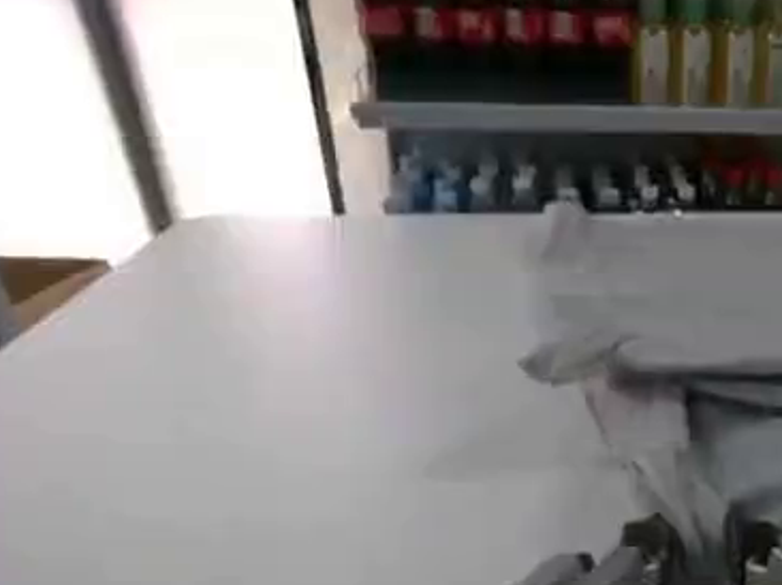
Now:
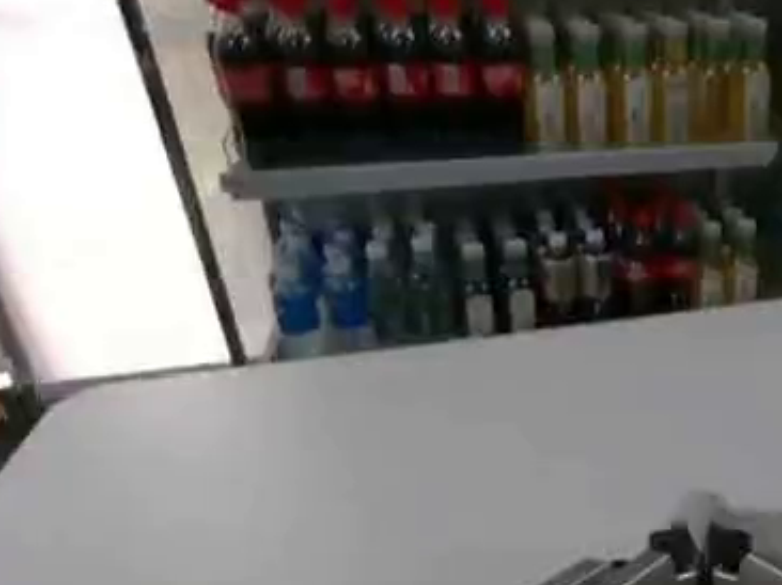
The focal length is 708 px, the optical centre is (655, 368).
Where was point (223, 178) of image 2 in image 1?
[353, 107]
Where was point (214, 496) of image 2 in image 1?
[281, 291]
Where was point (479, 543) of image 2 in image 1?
[486, 344]
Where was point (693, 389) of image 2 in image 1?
[715, 266]
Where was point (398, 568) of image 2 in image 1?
[413, 351]
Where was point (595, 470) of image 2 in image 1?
[604, 309]
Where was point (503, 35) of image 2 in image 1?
out of view
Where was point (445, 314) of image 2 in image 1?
hidden
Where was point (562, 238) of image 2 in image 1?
[655, 191]
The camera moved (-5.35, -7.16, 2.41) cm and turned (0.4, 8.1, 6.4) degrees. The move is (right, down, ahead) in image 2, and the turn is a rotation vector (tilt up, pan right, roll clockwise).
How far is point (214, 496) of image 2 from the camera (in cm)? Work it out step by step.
In image 1: (281, 291)
Lens distortion: small
With the camera's turn undone = (281, 291) rotated by (-0.4, -8.1, -6.4) degrees = (135, 341)
Disparity in y = 341 - 496 = -155 px
Pixels from centre = 341 - 368 = -27 px
Depth = (focal length * move down - pixels from centre * move ahead) / disparity = (708 * (-7.16) - (-27) * 2.41) / (-155) = (-5069.28 - (-65.07)) / (-155) = -5004.21 / (-155) = 32.3 cm
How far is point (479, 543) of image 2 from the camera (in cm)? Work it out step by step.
In image 1: (486, 344)
Lens distortion: small
With the camera's turn undone = (486, 344) rotated by (-0.4, -8.1, -6.4) degrees = (375, 374)
Disparity in y = 374 - 543 = -169 px
Pixels from centre = 374 - 368 = 6 px
Depth = (focal length * move down - pixels from centre * move ahead) / disparity = (708 * (-7.16) - 6 * 2.41) / (-169) = (-5069.28 - 14.46) / (-169) = -5083.74 / (-169) = 30.1 cm
